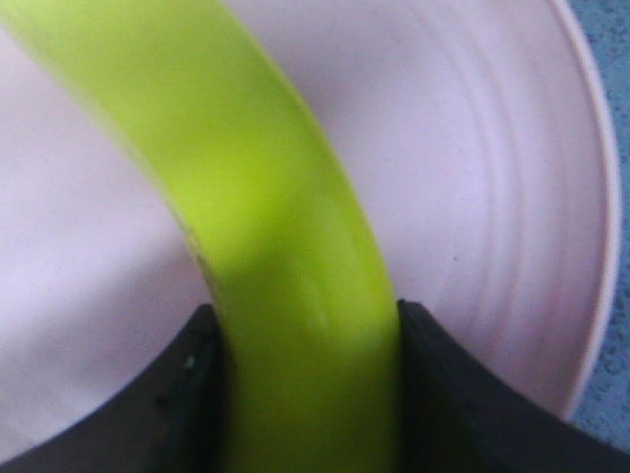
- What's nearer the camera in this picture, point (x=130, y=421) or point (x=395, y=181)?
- point (x=130, y=421)
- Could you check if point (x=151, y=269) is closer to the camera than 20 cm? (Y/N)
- Y
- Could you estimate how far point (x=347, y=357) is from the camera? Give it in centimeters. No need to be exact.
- about 9 cm
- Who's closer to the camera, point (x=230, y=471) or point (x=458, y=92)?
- point (x=230, y=471)
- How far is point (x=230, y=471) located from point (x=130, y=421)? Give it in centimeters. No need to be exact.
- about 4 cm
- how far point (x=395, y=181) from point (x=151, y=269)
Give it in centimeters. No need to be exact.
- about 7 cm
